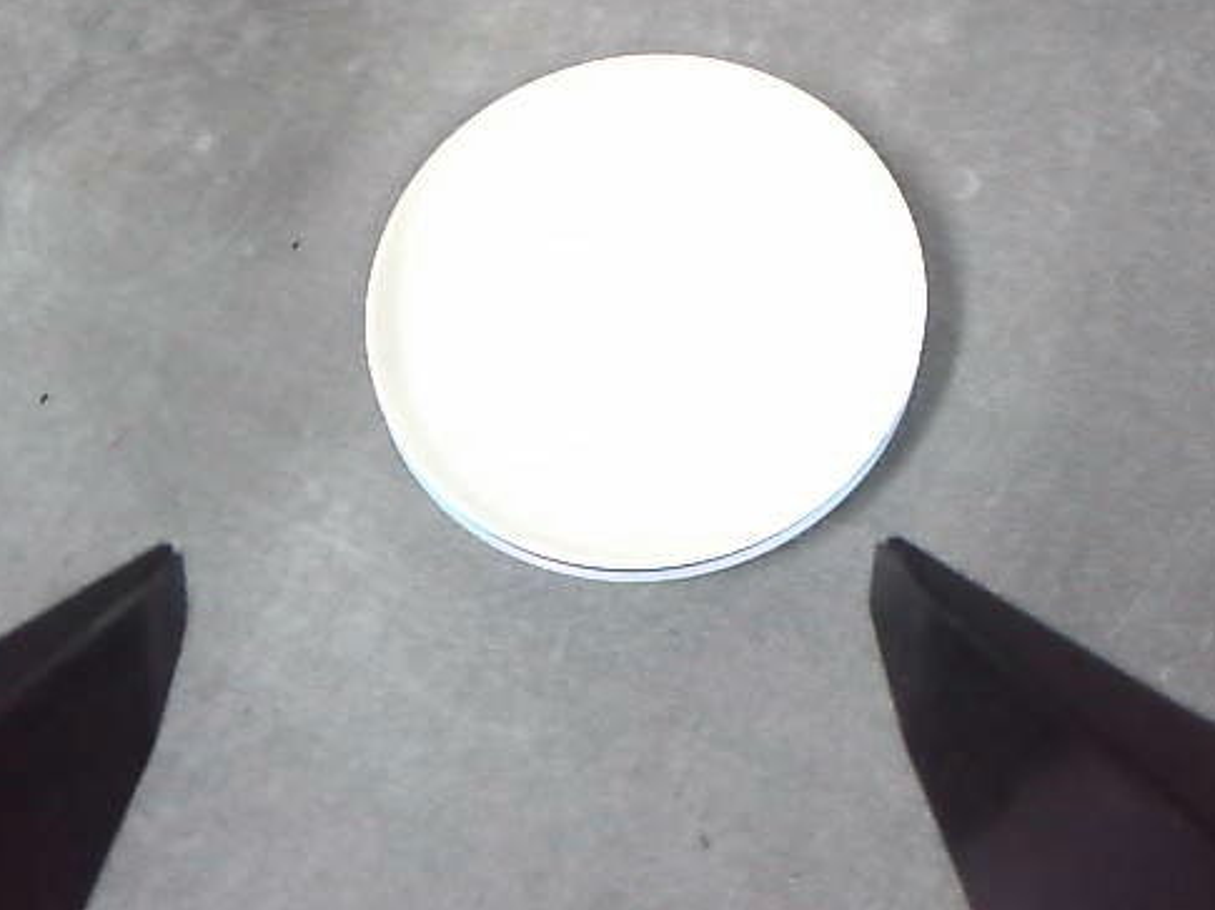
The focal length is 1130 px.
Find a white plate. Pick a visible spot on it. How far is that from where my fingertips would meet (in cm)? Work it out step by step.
Where the fingertips would meet: at (537, 578), depth ≈ 12.3 cm
White plate: at (647, 314), depth ≈ 43.5 cm
Ahead = object depth − fingertip depth = 43.5 − 12.3 = 31.2 cm
Right of the fingertips ≈ 4.5 cm
Down from the fingertips ≈ -2.7 cm
Total distance = √(ahead² + right² + down²) = √(31.2² + 4.5² + (-2.7)²) = 31.6 cm
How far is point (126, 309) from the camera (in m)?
0.484
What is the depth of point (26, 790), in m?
0.091
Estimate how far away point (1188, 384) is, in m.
0.385
